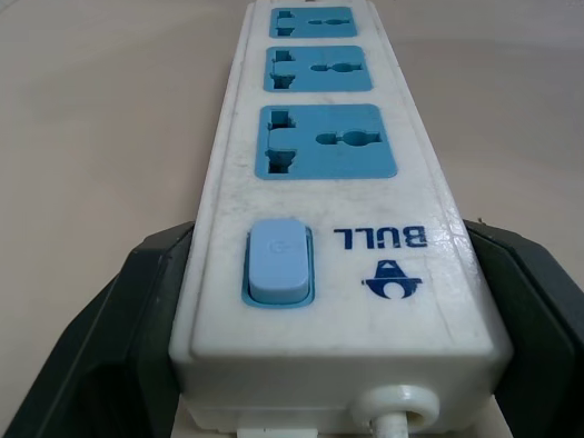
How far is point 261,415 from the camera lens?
84mm

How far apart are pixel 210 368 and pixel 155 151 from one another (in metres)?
0.108

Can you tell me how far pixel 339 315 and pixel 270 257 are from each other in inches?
0.61

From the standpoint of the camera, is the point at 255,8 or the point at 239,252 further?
the point at 255,8

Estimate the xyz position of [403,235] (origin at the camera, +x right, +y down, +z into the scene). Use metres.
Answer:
(0.022, 0.003, 0.087)

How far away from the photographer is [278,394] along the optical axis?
7.8cm

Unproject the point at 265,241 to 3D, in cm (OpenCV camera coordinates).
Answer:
(-0.5, 0.4, 8.2)

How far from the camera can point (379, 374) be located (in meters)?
0.074

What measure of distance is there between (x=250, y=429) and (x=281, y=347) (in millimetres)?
28

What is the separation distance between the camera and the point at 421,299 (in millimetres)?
77

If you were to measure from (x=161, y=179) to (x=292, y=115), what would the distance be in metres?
0.055

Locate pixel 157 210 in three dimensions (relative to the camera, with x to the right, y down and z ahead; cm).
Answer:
(-4.2, -0.3, 13.7)

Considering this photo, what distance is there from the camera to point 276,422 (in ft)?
0.283

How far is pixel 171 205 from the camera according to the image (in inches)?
5.47

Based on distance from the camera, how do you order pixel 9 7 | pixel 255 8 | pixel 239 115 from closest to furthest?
pixel 239 115 → pixel 255 8 → pixel 9 7

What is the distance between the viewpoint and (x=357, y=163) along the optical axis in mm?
104

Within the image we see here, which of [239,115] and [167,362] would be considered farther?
[239,115]

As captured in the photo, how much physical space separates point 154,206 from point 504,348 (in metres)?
0.107

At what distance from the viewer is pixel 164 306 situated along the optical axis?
72 millimetres

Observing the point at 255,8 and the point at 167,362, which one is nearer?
the point at 167,362

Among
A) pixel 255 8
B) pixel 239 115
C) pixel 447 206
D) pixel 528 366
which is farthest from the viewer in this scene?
pixel 255 8

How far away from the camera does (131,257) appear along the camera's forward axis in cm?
7.7
